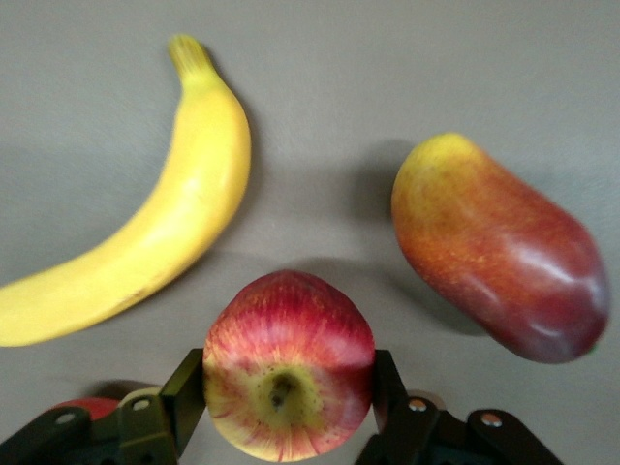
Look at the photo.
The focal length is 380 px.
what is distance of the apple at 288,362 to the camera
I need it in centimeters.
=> About 13.1 cm.
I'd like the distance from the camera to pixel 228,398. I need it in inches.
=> About 5.2 in.
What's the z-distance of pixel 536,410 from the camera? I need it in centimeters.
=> About 22.0 cm.
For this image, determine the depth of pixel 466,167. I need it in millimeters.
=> About 156 mm.
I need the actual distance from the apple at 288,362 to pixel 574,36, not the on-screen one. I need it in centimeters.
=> About 21.2 cm.
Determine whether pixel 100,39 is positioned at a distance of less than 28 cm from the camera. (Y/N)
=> Y.
